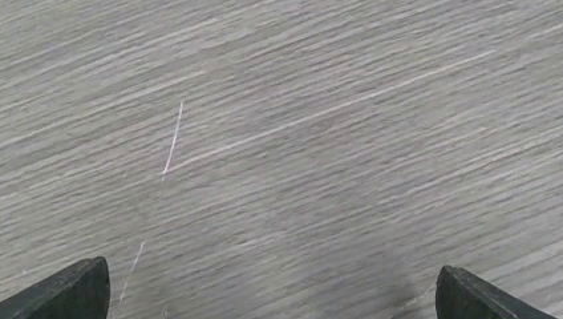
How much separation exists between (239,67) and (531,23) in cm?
10.7

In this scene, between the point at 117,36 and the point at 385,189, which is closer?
the point at 385,189

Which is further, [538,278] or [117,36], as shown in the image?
[117,36]

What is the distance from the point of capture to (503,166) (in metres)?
0.189

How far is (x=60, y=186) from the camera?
197mm

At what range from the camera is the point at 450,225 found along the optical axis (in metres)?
0.182

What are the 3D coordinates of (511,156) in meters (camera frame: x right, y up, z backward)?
(0.076, 0.001, -0.191)

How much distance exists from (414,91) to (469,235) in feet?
0.180

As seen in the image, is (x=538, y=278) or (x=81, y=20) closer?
(x=538, y=278)

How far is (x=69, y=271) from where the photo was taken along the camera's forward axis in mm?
133

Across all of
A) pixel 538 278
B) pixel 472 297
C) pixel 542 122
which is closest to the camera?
pixel 472 297

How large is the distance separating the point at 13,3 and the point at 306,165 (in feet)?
0.446

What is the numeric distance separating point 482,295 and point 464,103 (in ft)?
0.319

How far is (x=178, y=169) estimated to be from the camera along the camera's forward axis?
19.7 cm

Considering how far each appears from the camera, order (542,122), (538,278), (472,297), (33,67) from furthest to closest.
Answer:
(33,67) → (542,122) → (538,278) → (472,297)

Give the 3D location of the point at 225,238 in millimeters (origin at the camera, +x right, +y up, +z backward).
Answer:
(-18, -26, -185)

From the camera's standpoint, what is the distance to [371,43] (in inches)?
8.40

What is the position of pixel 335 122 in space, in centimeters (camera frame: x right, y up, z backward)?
(1.8, 1.2, -20.0)

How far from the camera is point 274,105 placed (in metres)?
0.205

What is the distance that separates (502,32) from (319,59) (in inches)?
2.63

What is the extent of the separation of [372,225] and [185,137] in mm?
71

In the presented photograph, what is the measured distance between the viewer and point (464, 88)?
0.203m

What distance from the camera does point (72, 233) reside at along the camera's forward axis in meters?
0.189
